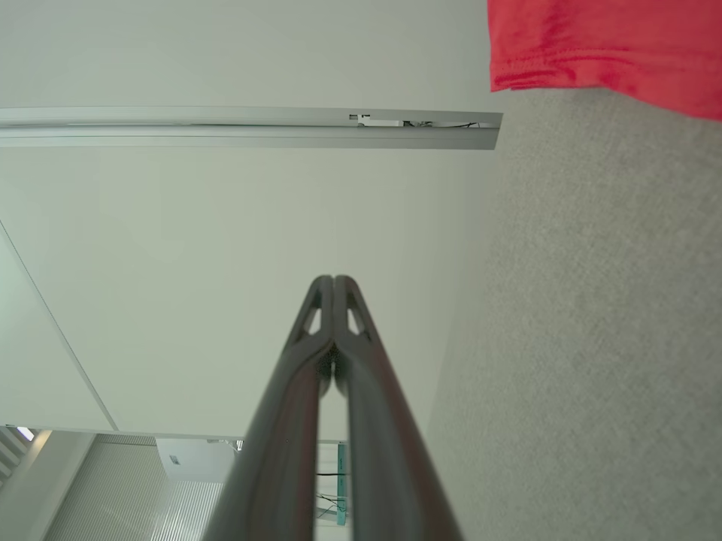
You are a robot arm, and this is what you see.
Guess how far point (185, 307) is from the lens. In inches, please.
Its depth is about 34.8 in.
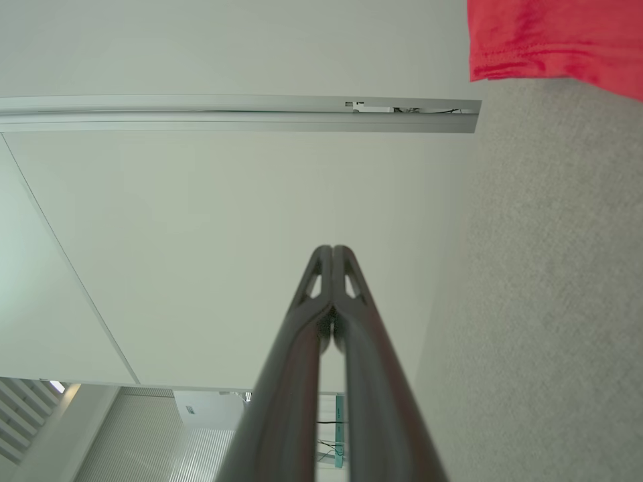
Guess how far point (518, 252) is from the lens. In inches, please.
Its depth is about 9.5 in.
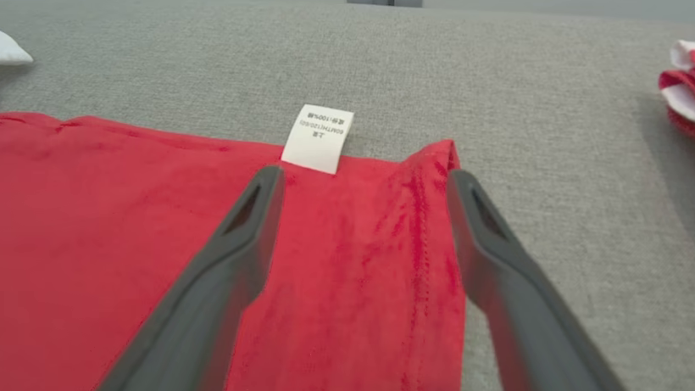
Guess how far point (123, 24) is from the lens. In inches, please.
Its depth is about 12.2 in.
